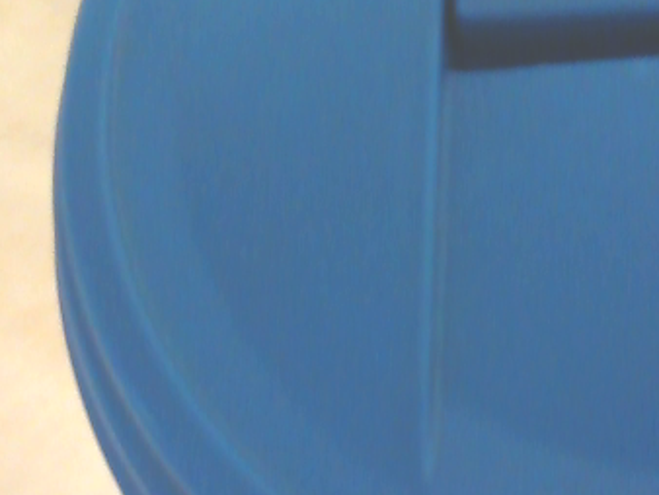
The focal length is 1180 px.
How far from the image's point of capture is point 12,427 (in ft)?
1.284

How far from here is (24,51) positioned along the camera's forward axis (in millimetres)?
436

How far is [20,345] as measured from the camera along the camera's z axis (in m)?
0.400

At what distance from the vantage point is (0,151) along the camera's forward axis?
1.391 ft

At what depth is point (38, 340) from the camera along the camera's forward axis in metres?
0.400

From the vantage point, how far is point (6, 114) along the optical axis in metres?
0.428

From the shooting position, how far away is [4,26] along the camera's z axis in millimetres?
440

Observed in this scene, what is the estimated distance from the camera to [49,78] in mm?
431
